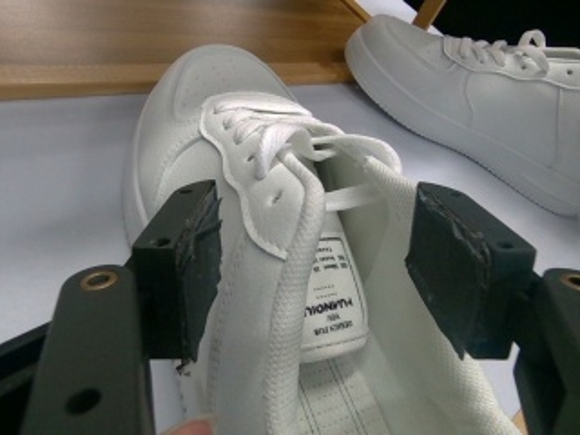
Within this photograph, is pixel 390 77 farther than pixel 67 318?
Yes

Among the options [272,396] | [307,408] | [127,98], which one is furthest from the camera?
[127,98]

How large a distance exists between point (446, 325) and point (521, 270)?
24mm

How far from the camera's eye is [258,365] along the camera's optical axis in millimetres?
108

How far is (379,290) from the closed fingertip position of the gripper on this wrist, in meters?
0.065

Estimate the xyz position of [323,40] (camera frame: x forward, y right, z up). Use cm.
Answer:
(41.2, 3.6, 18.7)

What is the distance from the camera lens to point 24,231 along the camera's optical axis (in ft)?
0.582

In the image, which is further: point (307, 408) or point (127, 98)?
point (127, 98)

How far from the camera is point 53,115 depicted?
0.224 metres

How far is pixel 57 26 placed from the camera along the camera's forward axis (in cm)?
26.7

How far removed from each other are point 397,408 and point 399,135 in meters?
0.260

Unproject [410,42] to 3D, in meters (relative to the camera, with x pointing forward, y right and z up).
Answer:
(0.342, 0.106, 0.154)

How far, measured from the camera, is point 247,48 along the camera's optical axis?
0.345 meters

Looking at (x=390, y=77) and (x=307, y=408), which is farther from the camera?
(x=390, y=77)

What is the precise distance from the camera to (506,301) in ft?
0.257

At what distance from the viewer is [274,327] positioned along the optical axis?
0.351ft

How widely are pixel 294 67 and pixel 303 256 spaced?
27.4 centimetres

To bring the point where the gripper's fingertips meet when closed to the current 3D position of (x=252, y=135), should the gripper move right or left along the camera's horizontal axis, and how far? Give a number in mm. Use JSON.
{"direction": "left", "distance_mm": 25}

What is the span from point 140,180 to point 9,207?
2.47 inches

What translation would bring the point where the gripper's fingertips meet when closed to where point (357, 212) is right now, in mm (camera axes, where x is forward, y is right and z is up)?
(56, 18, 8)

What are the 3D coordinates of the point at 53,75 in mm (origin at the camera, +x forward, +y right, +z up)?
(232, -141, 85)

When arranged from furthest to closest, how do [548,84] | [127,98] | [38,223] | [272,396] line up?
1. [548,84]
2. [127,98]
3. [38,223]
4. [272,396]

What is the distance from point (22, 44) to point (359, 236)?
24.1cm

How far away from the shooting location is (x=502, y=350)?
0.269 feet

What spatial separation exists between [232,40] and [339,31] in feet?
0.520

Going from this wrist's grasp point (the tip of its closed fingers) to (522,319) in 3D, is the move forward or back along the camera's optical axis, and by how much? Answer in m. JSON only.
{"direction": "back", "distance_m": 0.037}

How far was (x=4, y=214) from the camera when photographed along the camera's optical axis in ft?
0.586
